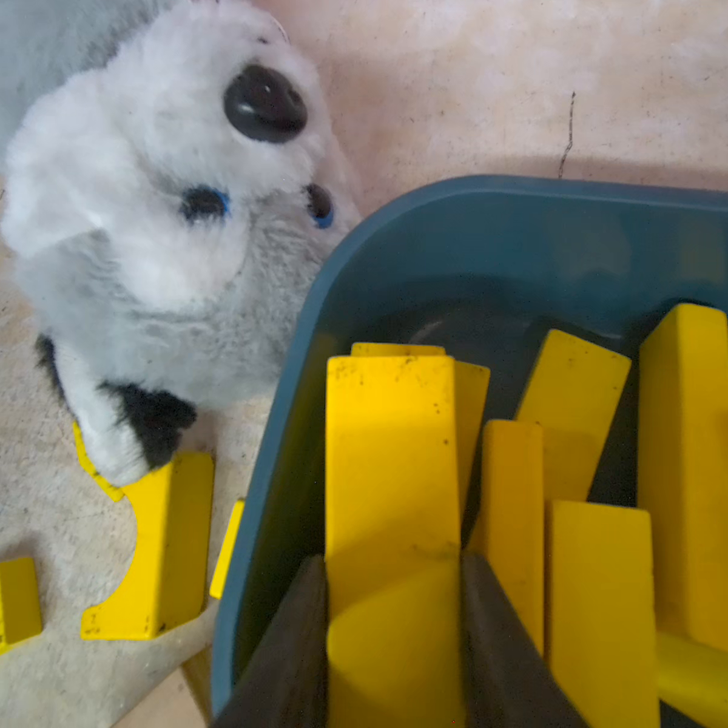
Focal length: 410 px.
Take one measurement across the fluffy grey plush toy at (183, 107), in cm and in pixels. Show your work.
Actual span ≈ 9.6 cm
Edge pixels: (4, 235), (284, 36)
Span in the image = √((284 - 4)² + (235 - 36)²) = 344 px
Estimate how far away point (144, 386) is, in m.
0.117
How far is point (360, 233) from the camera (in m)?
0.119
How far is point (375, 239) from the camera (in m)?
0.121
